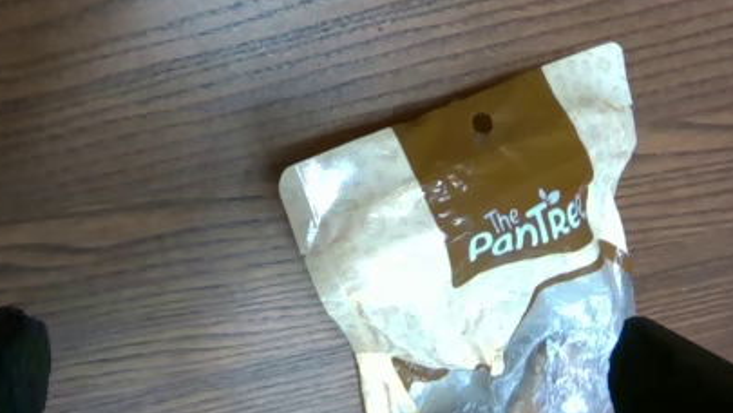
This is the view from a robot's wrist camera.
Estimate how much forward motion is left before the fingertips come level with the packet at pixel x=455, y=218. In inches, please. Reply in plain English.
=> Still 3.5 in.
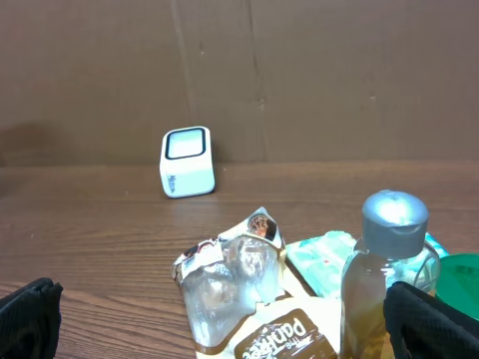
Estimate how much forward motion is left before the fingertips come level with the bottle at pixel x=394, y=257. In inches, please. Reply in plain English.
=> Still 2.6 in.
